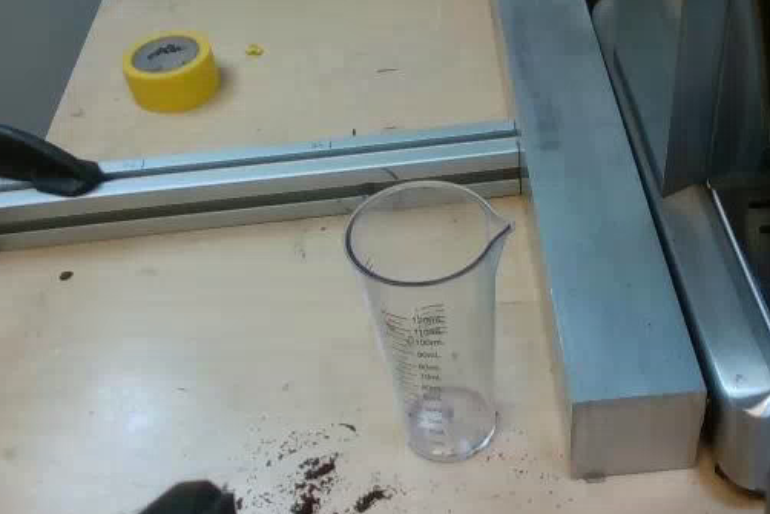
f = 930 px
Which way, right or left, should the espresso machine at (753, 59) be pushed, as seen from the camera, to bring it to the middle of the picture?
left

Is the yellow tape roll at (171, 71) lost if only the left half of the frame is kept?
no

